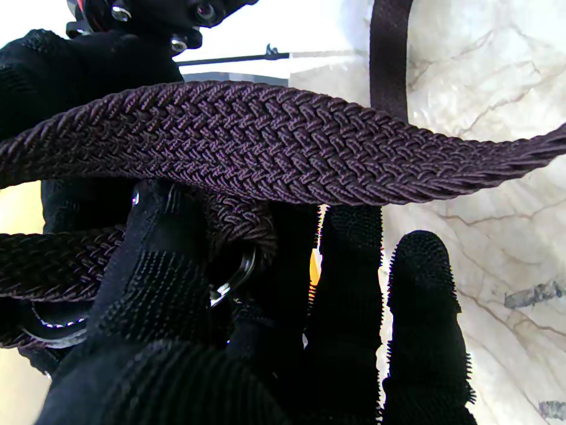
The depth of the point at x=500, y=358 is 8.4 inches.
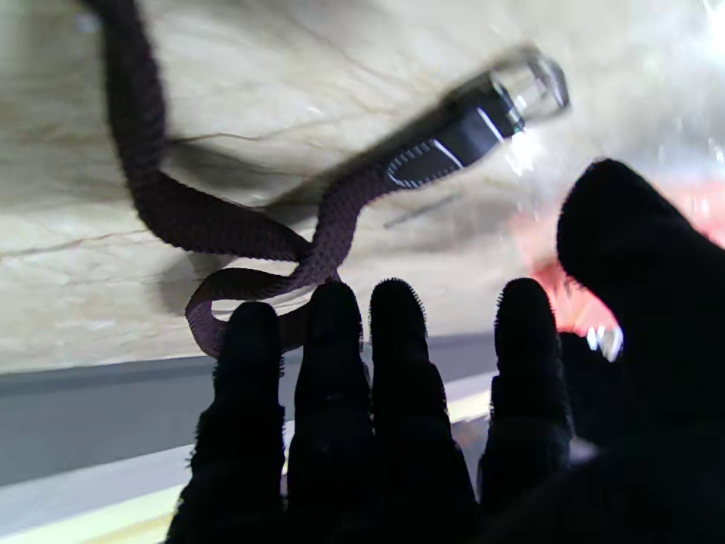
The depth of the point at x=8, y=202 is 6.2 inches.
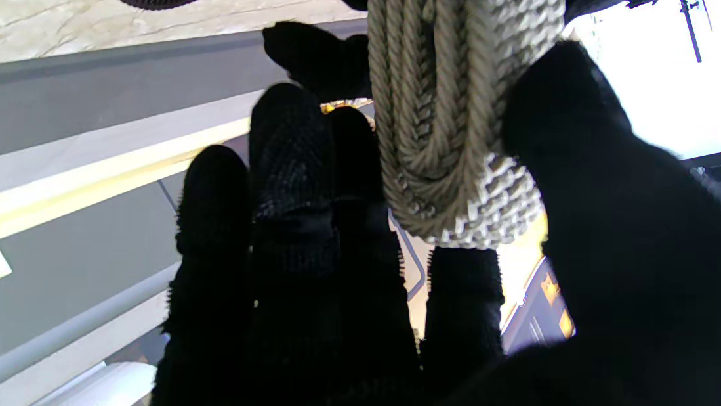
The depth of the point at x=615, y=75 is 125.3 inches.
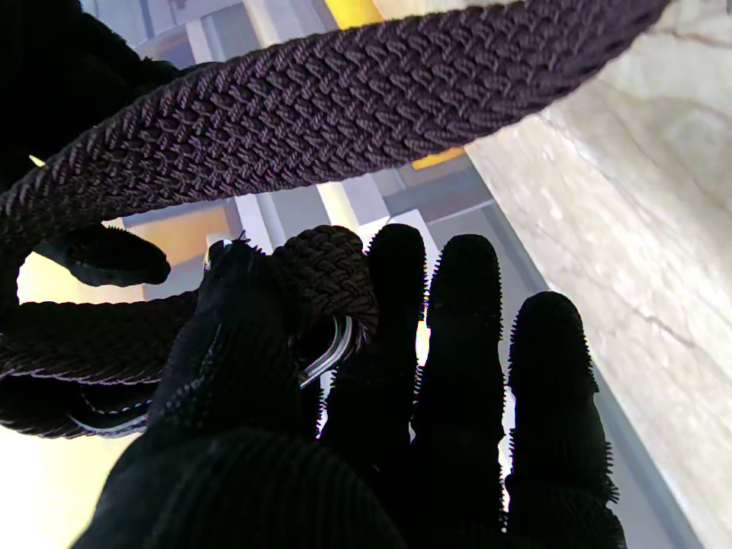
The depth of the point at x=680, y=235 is 8.4 inches.
